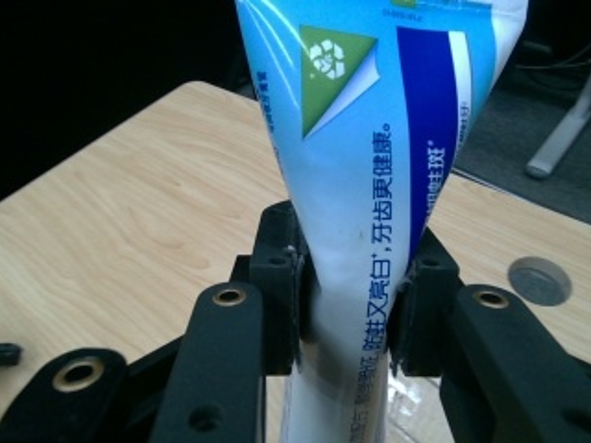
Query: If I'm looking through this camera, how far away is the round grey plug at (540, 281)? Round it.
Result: 34 centimeters.
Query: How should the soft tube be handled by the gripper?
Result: It should be gripped gently, as squeezing it too hard could force out its contents.
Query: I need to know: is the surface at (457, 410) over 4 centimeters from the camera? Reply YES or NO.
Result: YES.
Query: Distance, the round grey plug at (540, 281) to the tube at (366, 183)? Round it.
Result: 34 centimeters.
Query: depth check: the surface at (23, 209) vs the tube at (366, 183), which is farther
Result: The surface at (23, 209).
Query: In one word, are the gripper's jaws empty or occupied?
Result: Occupied
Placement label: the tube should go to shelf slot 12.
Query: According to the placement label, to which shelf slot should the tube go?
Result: Shelf slot 12
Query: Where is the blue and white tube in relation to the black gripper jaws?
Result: The tube is held between the two black gripper jaws.
